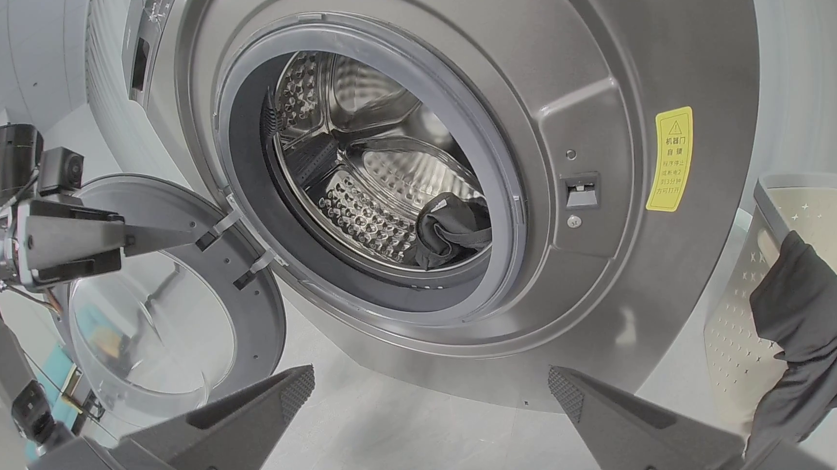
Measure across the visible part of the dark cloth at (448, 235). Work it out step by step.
True span ≈ 8.8 cm
Opposite edges: (437, 196), (455, 261)
Span in the image = √((455 − 437)² + (261 − 196)²) = 67 px
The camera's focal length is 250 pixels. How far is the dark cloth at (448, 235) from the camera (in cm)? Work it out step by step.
Depth = focal length × true span ÷ span in the image = 250 × 8.8 ÷ 67 = 32.8 cm
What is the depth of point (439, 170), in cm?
50.1
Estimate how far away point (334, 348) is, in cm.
72.8
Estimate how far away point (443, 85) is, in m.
0.115
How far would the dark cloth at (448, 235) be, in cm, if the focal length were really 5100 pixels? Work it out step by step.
Depth = focal length × true span ÷ span in the image = 5100 × 8.8 ÷ 67 = 669.9 cm
